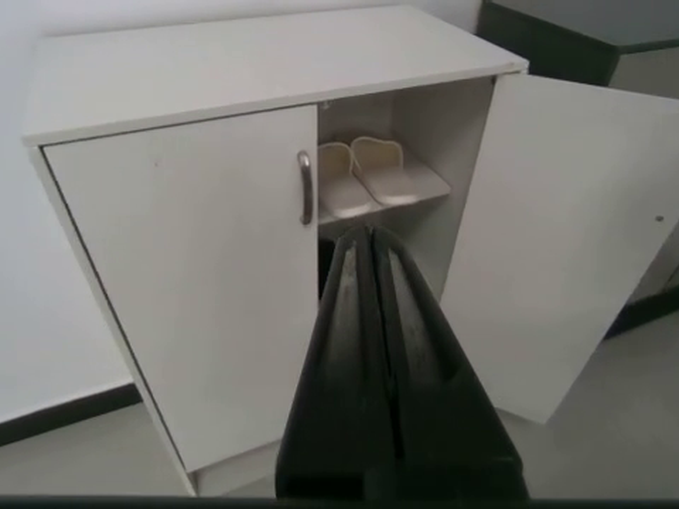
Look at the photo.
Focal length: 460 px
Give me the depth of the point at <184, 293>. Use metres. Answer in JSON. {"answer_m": 0.555}
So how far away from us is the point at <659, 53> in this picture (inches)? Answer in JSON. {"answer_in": 25.9}
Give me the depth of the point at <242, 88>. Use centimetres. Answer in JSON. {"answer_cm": 47.7}
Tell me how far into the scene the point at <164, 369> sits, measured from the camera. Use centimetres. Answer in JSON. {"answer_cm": 61.8}
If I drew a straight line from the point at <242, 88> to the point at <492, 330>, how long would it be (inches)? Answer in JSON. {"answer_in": 23.2}
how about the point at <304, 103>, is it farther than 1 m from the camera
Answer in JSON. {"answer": false}
